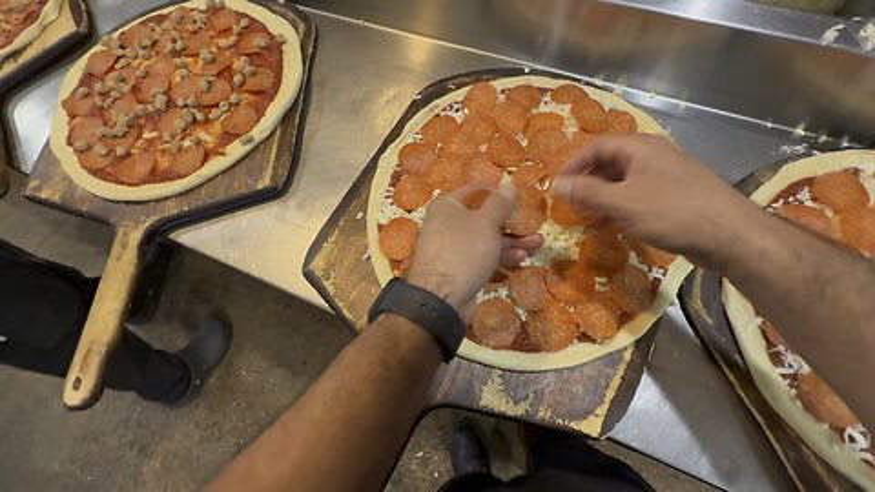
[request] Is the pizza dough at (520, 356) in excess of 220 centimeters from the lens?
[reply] Nope.
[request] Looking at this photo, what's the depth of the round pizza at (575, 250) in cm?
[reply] 98.8 centimeters.
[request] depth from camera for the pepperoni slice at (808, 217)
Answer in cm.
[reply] 97.3 centimeters.
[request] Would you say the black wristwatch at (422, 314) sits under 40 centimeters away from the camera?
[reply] Nope.
